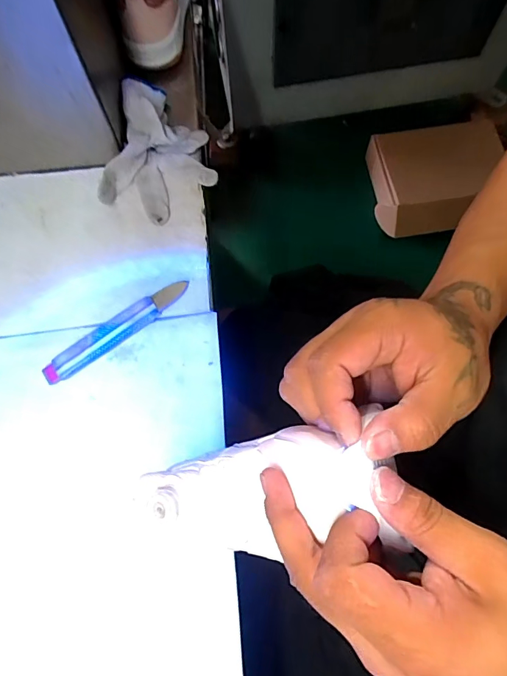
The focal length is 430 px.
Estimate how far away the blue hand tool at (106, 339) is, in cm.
43.8
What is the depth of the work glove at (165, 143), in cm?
49.1
